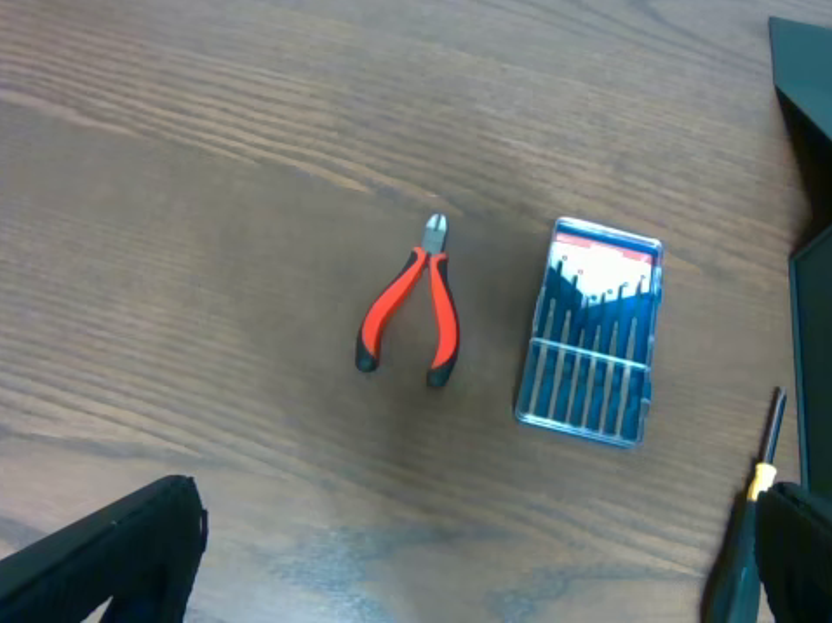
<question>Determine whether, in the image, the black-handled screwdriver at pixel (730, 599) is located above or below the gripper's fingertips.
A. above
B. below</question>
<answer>B</answer>
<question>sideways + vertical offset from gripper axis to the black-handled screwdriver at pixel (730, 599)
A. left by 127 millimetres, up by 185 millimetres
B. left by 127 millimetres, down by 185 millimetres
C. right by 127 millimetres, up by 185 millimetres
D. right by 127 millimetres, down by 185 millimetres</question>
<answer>D</answer>
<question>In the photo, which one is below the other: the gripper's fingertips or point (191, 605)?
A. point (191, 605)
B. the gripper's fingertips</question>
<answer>A</answer>
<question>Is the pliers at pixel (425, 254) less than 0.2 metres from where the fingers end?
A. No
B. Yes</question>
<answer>A</answer>
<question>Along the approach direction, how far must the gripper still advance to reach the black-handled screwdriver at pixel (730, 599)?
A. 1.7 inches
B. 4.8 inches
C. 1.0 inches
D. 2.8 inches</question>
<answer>B</answer>
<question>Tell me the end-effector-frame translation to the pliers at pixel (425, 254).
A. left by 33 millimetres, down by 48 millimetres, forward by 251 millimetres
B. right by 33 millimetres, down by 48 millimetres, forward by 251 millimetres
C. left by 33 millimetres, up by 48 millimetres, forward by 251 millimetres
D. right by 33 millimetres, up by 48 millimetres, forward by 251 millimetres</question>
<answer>A</answer>
